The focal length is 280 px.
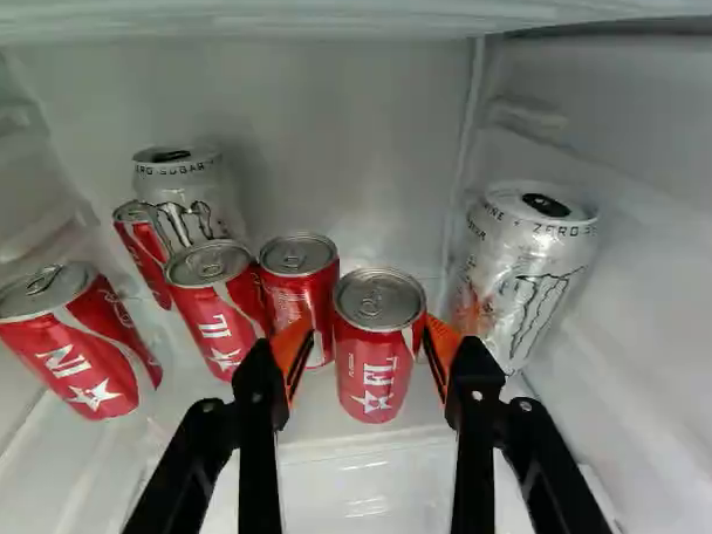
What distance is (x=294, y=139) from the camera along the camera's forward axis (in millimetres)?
269

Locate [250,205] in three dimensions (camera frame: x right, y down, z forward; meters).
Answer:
(-0.110, -0.064, 0.297)

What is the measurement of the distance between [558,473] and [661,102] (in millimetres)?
164

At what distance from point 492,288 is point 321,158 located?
0.21 meters

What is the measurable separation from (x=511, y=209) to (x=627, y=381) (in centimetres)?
11.5

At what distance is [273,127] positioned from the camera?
262 mm

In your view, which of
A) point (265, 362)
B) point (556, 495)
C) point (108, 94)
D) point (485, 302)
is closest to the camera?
point (556, 495)

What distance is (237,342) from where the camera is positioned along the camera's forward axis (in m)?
0.20

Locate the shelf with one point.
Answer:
(300,417)

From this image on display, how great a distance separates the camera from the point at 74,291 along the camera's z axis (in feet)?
0.54

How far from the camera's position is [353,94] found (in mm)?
255

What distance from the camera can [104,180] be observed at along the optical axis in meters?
0.27

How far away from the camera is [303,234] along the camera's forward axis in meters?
0.20

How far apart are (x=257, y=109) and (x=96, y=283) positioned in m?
0.18

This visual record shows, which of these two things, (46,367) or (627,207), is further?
(46,367)

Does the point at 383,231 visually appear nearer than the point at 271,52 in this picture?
No

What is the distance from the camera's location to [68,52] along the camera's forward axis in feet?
0.70

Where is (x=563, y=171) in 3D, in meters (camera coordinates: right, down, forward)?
(0.135, -0.062, 0.178)
